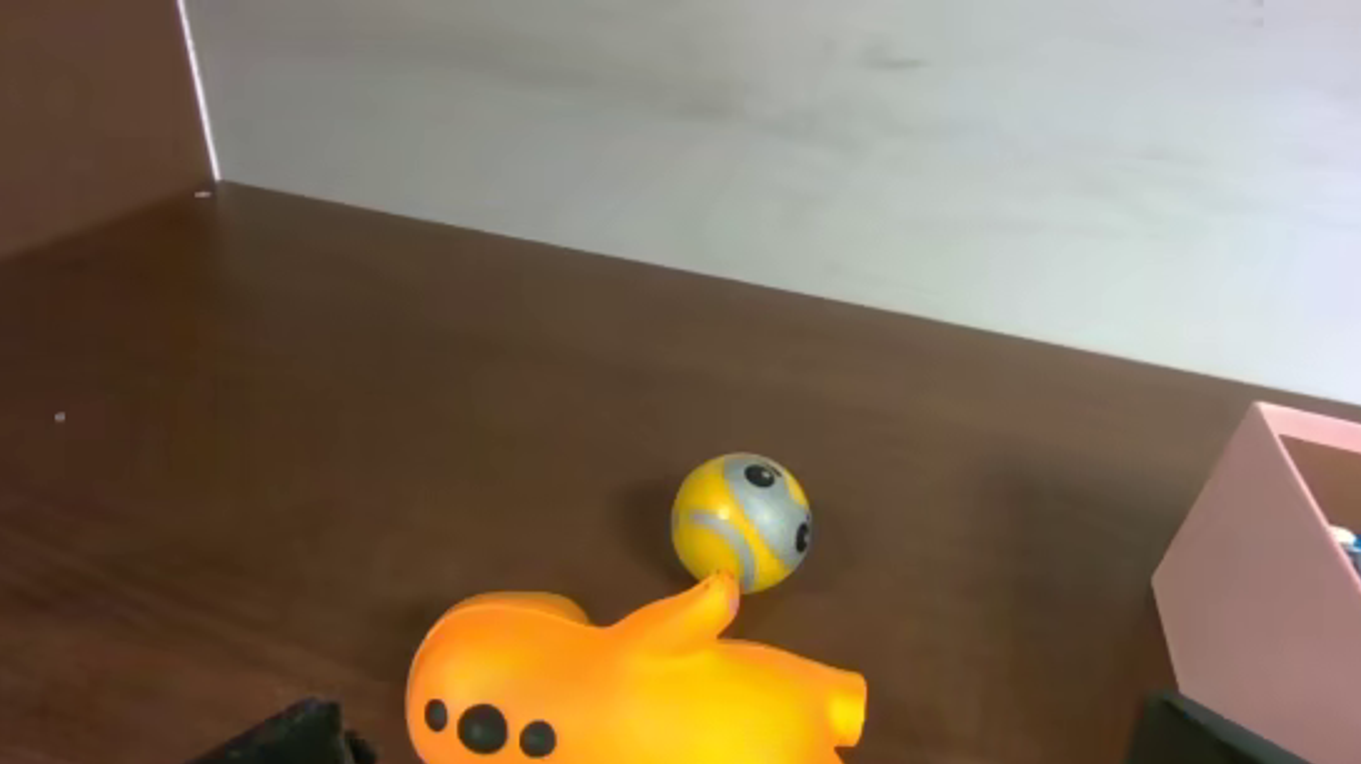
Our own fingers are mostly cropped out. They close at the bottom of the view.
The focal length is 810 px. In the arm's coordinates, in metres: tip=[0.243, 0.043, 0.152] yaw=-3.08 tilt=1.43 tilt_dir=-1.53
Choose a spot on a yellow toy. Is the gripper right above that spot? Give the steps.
Yellow toy: pixel (663, 727)
Spot straight below the gripper: below the image
Offset right in the image: about -0.008 m
Offset up in the image: about 0.082 m
Image right, in the arm's axes = (cos(yaw), sin(yaw)) = (cos(-3.08), sin(-3.08)) = (-0.998, -0.062)
Image up, in the arm's axes = (-sin(yaw), cos(yaw)) = (0.062, -0.998)
Move = offset right * image right + offset up * image up = -0.008 * (-0.998, -0.062) + 0.082 * (0.062, -0.998) = (0.013, -0.081) m
New position = tip + move = (0.243, 0.043) + (0.013, -0.081) = (0.256, -0.038) m
Length of the move = sqrt(0.013^2 + (-0.081)^2) = 0.082 m
Lined up (within 0.02 m)? 0.082 >= 0.02, so no
